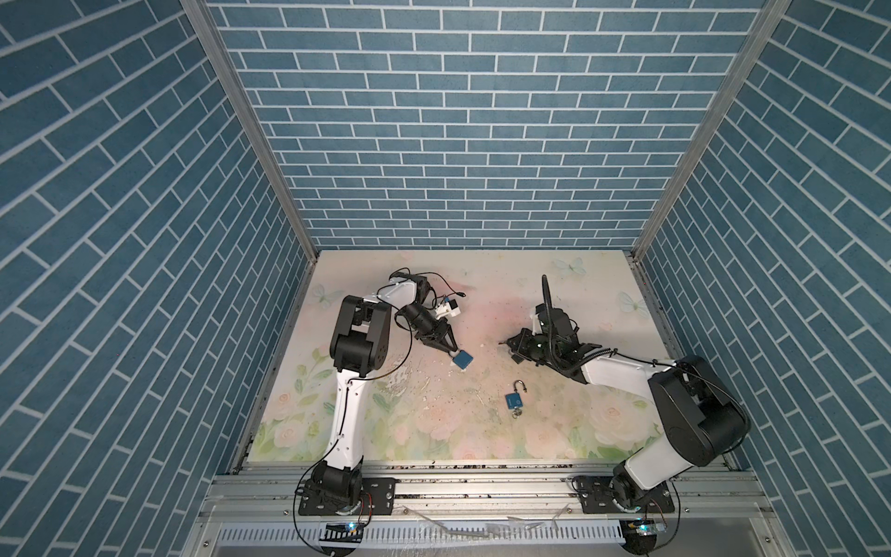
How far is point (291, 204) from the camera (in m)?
1.082
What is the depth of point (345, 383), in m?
0.636
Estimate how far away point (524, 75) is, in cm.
81.5
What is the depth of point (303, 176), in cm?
103.0
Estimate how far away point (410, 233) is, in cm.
120.7
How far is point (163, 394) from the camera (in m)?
0.644
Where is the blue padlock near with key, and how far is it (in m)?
(513, 400), 0.883 m
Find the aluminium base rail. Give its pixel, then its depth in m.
(443, 509), 0.746 m
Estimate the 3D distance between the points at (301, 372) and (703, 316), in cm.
112.5
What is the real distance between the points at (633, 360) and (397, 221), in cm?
84.9
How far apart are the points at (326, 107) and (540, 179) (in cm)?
62.1
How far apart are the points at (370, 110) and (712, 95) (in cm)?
87.1
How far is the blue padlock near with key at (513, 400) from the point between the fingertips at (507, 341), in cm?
15.4
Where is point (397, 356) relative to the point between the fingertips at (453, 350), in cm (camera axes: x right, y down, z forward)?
-16.1, 1.8, 0.6
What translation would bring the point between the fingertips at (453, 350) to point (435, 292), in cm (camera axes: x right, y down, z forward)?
-5.2, -16.5, 0.4
